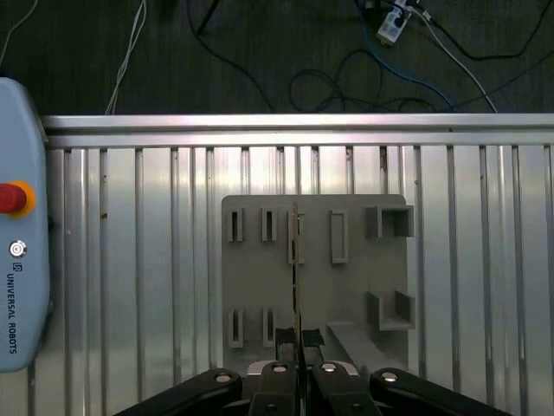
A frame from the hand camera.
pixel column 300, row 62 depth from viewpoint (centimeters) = 125.1
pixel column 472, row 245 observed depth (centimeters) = 39.7
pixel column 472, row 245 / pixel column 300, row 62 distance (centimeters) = 104.6
